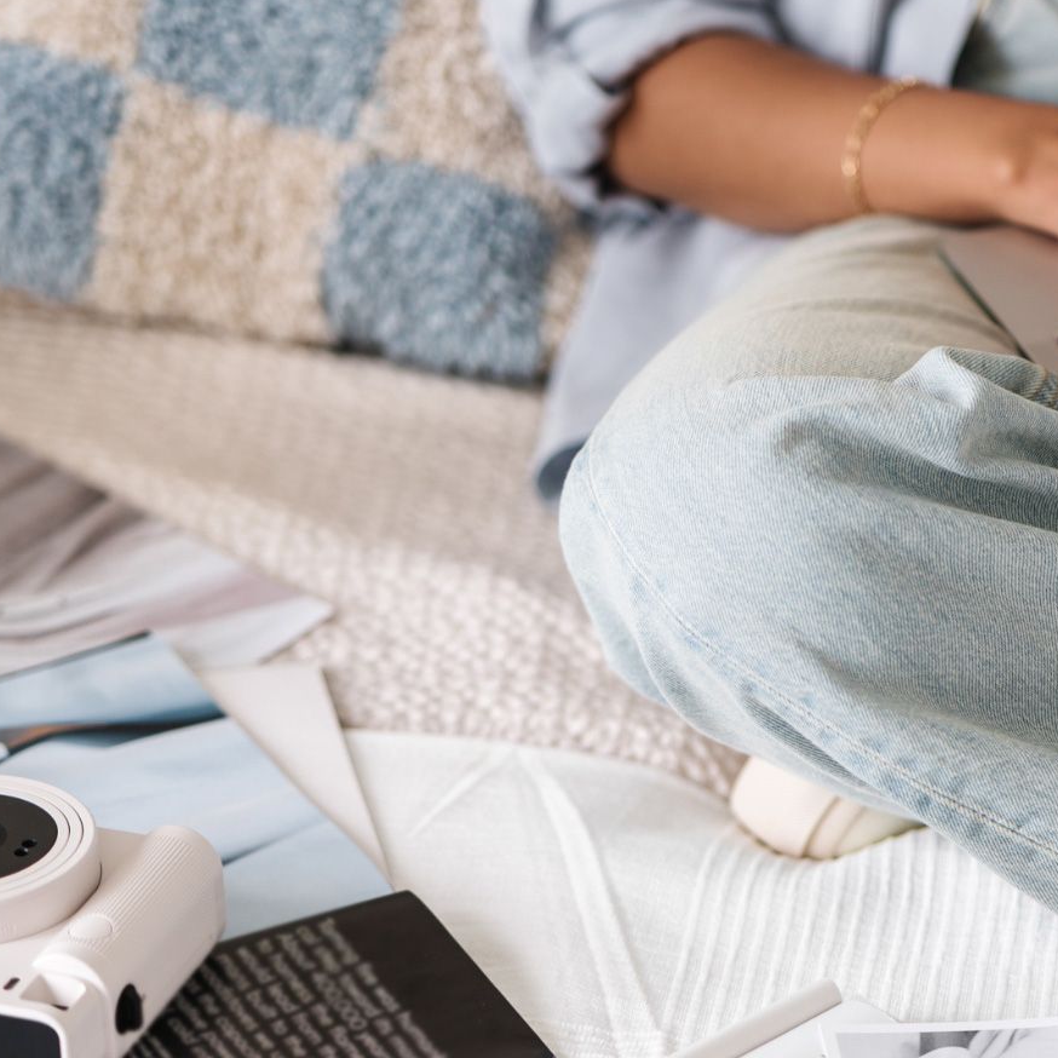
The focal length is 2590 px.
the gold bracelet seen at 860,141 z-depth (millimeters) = 899
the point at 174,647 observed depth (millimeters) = 854
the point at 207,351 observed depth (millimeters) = 1027
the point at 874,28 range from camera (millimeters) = 942
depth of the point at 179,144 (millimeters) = 996
